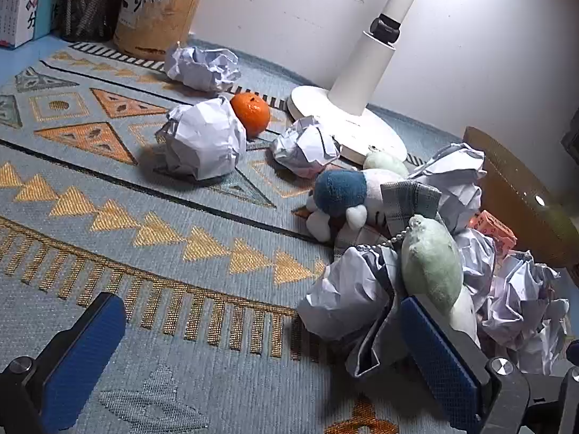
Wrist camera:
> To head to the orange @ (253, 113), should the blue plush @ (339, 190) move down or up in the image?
Up
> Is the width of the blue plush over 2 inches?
Nope
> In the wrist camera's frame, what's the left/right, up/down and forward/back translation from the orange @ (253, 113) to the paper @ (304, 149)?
1.5 inches right, 1.4 inches down, 1.0 inches back
